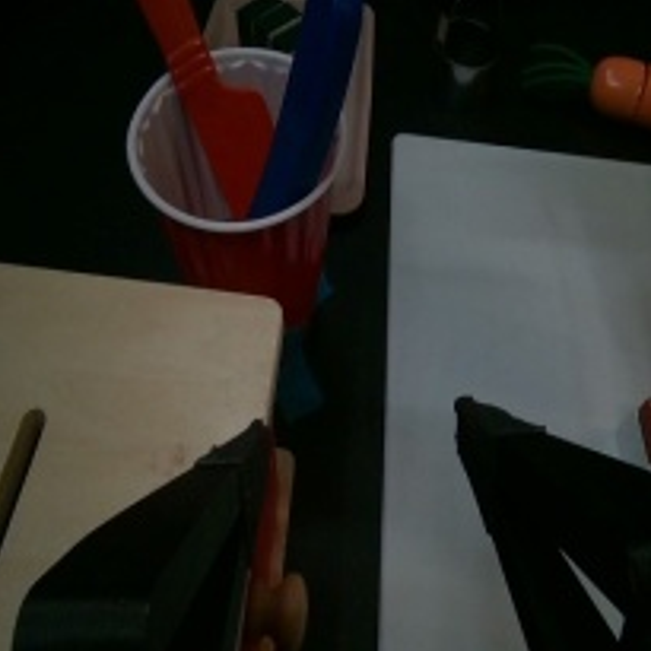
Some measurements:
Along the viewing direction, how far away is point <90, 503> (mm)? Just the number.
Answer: 147
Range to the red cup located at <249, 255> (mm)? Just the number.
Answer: 210
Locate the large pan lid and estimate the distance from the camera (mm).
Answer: Large pan lid not visible.
